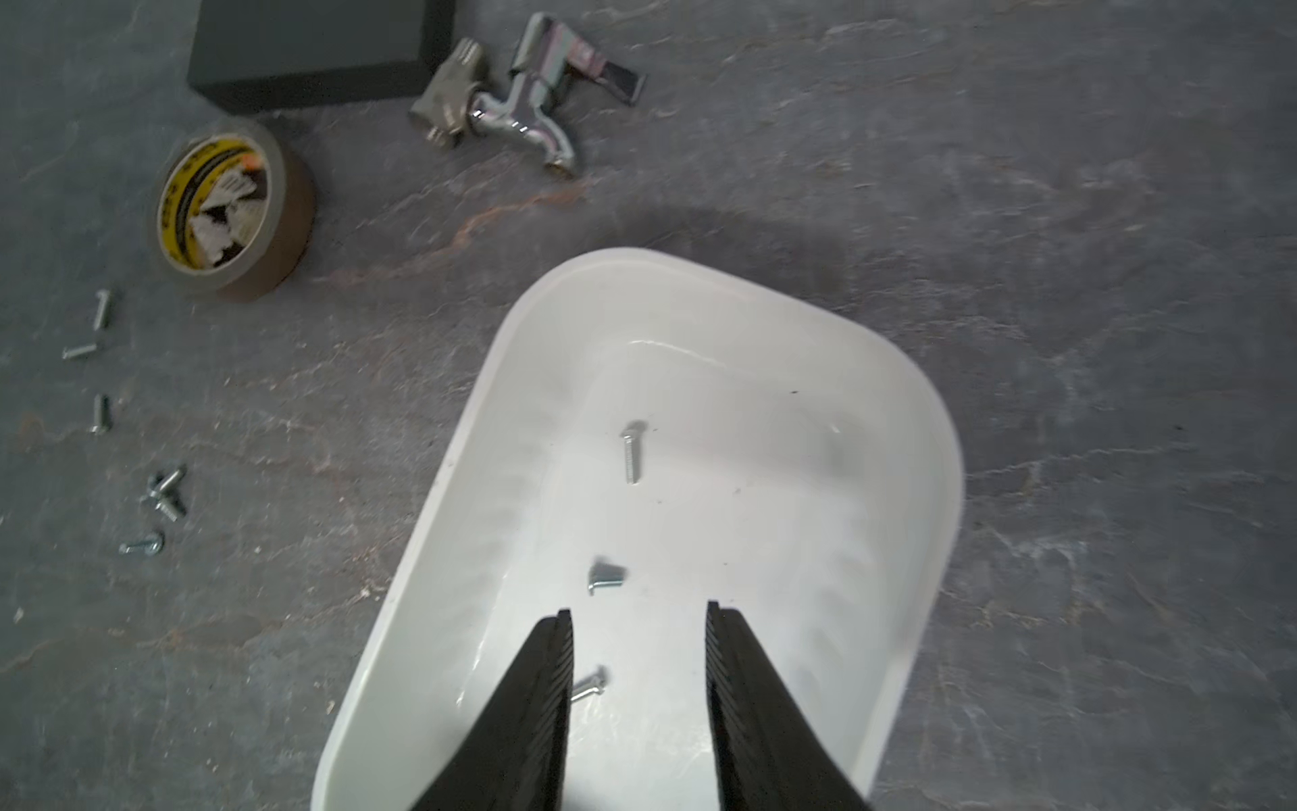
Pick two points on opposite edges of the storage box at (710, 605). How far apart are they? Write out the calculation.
Actual size ≈ 16.3 cm
Opposite edges: (422, 509), (908, 672)
Size in pixels = √((908 − 422)² + (672 − 509)²) = 513 px
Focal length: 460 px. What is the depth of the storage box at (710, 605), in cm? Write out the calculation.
Distance = focal length × actual size ÷ size in pixels = 460 × 16.3 ÷ 513 = 14.6 cm
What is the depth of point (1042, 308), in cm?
19.9
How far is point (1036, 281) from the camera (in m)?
0.201
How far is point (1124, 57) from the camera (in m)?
0.209
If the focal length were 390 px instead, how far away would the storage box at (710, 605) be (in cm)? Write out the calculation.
Distance = focal length × actual size ÷ size in pixels = 390 × 16.3 ÷ 513 = 12.4 cm
